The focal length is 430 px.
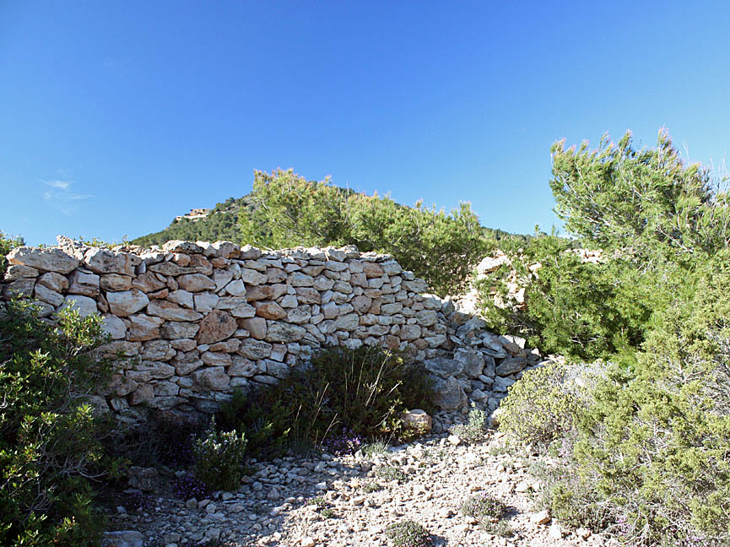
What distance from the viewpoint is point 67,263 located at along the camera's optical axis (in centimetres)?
450

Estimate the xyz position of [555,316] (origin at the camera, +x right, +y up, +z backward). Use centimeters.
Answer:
(320, -72, -720)

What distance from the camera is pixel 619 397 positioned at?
310cm

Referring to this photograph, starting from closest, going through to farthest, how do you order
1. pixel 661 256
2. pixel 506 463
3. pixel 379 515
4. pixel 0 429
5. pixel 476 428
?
pixel 0 429 → pixel 379 515 → pixel 506 463 → pixel 476 428 → pixel 661 256

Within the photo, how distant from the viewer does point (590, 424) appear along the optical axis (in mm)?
3418

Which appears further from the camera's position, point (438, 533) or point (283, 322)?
point (283, 322)

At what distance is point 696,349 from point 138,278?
525 centimetres

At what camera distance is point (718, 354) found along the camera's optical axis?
9.41 feet

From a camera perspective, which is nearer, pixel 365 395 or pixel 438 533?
pixel 438 533

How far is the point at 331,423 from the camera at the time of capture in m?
4.88

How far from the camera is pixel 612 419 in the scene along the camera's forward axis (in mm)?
3066

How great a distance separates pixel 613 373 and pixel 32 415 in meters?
4.28

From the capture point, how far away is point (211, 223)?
23719 millimetres

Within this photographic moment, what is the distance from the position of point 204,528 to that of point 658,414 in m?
3.28

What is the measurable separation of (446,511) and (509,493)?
26.0 inches

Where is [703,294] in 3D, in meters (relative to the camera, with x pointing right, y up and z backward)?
(2.58, -0.16, -3.28)

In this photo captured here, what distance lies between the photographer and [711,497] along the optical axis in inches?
96.9

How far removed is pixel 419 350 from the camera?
711 centimetres

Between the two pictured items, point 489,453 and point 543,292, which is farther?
point 543,292

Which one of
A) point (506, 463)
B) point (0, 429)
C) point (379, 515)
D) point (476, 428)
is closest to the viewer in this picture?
point (0, 429)

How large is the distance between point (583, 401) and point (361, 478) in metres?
2.20

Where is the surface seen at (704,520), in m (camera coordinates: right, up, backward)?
(1.94, -1.41, -2.45)

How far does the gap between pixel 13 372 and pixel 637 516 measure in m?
4.34
